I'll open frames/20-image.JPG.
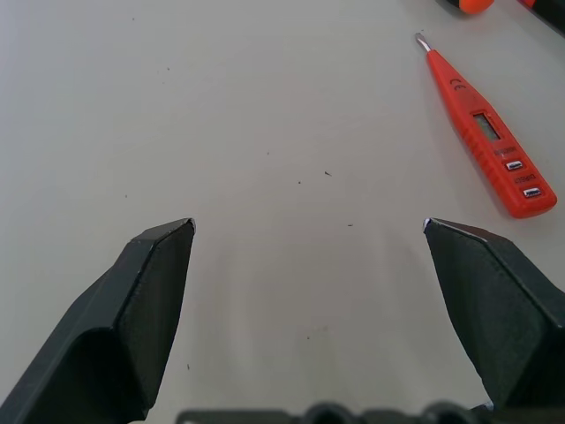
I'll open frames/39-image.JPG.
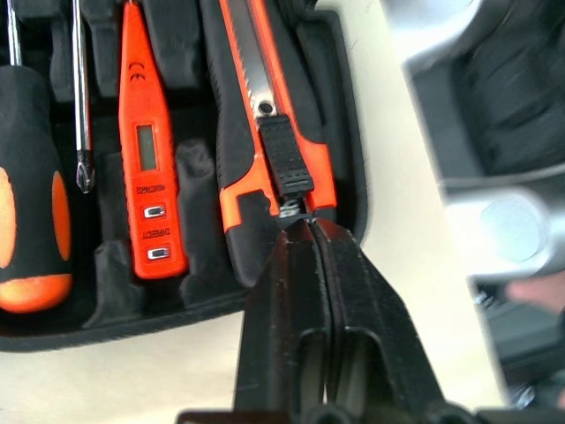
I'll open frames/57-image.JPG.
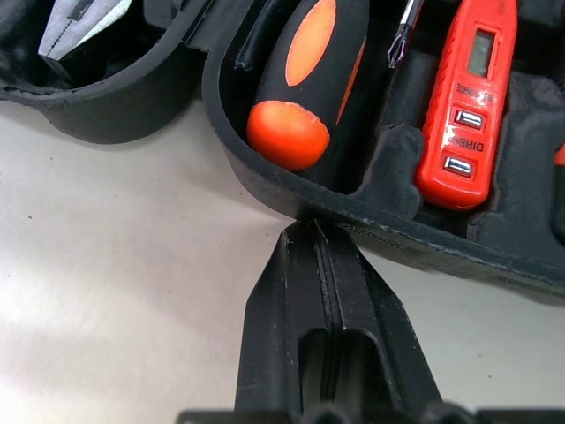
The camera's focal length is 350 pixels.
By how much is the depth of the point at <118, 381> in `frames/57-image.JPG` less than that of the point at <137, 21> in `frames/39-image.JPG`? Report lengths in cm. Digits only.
4.2
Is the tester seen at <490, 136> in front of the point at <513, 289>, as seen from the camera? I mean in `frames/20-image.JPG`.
No
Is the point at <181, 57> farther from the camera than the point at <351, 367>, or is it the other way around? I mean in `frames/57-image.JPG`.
point at <181, 57>
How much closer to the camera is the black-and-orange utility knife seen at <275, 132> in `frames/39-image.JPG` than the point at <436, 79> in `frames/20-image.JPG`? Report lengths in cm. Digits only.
6.7
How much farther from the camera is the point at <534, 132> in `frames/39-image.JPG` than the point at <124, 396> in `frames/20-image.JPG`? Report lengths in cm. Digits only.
23.2
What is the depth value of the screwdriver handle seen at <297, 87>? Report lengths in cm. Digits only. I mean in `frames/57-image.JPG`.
8.4
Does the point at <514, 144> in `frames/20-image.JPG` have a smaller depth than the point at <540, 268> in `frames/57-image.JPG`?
No
